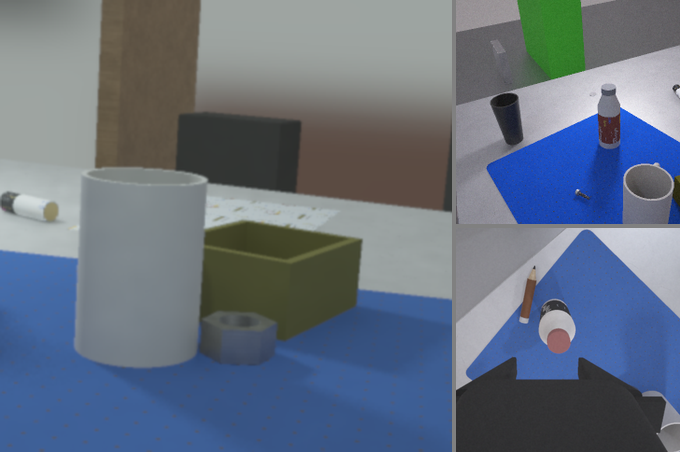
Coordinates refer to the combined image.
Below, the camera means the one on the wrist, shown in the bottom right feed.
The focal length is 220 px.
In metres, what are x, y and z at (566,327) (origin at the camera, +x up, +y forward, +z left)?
(0.018, 0.305, 0.003)

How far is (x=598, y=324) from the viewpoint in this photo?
455mm

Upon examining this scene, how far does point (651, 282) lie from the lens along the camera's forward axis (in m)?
0.437

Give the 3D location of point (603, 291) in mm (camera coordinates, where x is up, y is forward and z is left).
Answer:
(94, 433, -68)

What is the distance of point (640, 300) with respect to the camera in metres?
0.446

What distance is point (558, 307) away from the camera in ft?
1.150

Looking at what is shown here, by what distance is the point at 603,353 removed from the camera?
18.85 inches

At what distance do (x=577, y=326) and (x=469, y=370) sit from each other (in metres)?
0.249

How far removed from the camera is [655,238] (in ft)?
1.344

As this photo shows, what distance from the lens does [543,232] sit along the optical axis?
105.4cm

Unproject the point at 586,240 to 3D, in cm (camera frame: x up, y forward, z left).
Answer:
(17.8, 39.8, -3.4)

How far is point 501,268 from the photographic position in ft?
3.582

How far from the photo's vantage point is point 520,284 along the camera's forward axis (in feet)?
1.359
